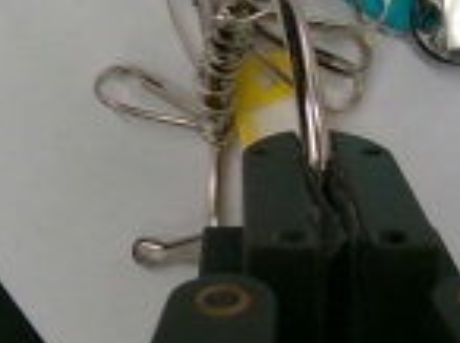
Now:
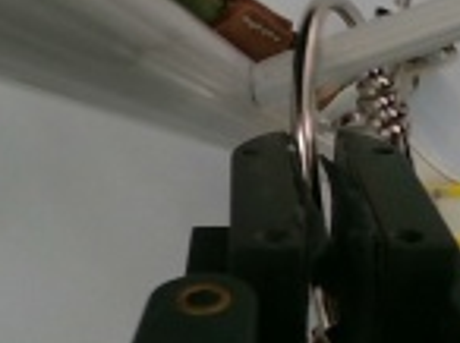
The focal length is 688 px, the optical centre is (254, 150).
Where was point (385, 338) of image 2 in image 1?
on the gripper
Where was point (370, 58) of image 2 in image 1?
moved
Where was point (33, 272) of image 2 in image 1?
out of view
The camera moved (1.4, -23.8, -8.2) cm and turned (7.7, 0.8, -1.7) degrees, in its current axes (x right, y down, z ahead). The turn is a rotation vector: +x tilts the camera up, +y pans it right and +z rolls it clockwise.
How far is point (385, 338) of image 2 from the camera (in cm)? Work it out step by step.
In image 1: it moves with the camera, so can't triangulate
Depth ≈ 7.8 cm
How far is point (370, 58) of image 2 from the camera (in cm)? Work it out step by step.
In image 1: it moved, so can't triangulate
Depth ≈ 8.7 cm
